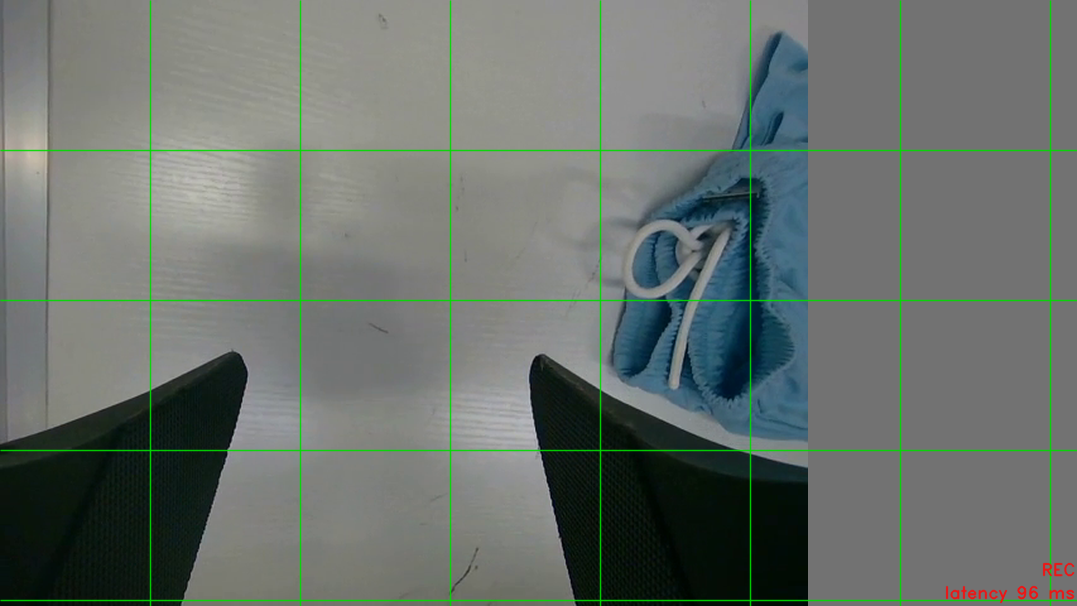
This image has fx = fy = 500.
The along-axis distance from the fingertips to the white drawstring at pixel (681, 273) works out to 12.2 cm.
